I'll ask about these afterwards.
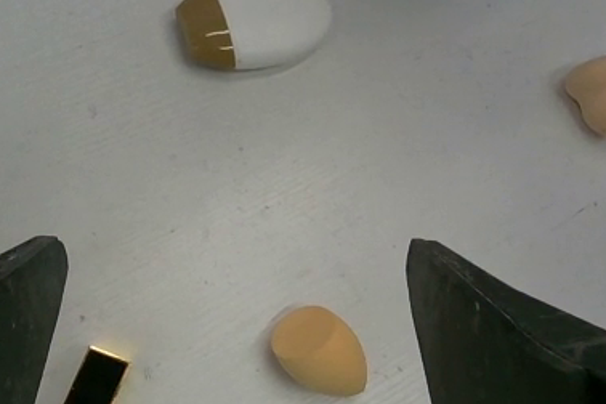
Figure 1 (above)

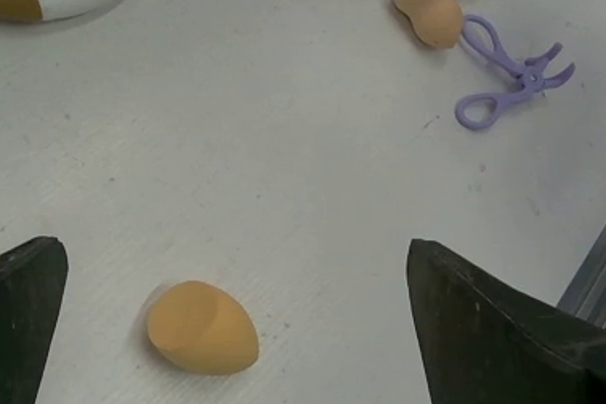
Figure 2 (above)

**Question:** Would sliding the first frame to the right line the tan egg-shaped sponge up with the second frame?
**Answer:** no

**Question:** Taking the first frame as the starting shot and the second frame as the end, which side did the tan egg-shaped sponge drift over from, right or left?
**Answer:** right

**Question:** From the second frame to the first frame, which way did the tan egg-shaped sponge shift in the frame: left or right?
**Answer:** right

